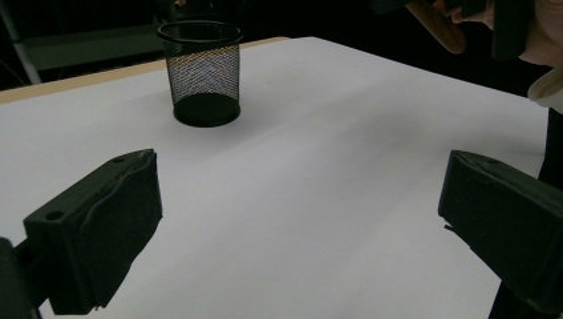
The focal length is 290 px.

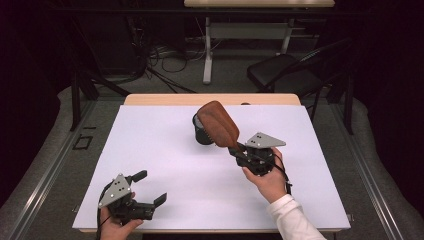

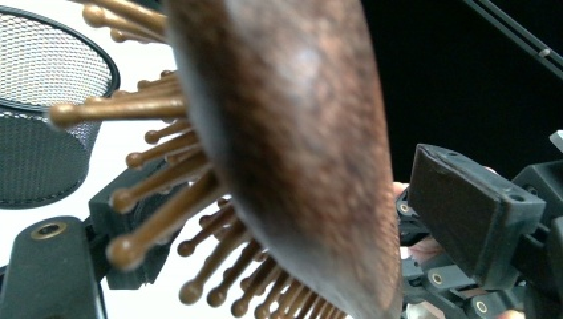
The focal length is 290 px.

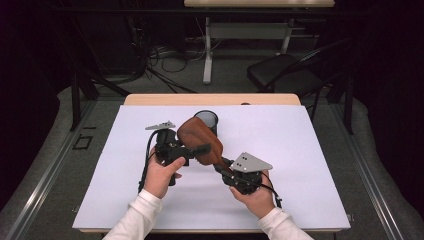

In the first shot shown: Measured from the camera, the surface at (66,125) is 31.9 centimetres away.
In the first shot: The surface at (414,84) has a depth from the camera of 50.3 centimetres.
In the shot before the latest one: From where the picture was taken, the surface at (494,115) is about 112.0 centimetres away.
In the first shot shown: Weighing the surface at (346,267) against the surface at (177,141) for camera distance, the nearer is the surface at (346,267).
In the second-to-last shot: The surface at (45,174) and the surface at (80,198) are 4.3 centimetres apart.
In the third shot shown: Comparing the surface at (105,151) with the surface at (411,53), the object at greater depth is the surface at (411,53).
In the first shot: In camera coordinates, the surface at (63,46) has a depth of 141.4 centimetres.
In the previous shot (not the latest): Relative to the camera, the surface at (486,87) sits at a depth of 109.7 centimetres.
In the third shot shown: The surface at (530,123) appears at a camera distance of 106.6 centimetres.
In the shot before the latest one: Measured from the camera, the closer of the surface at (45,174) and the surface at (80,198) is the surface at (45,174).
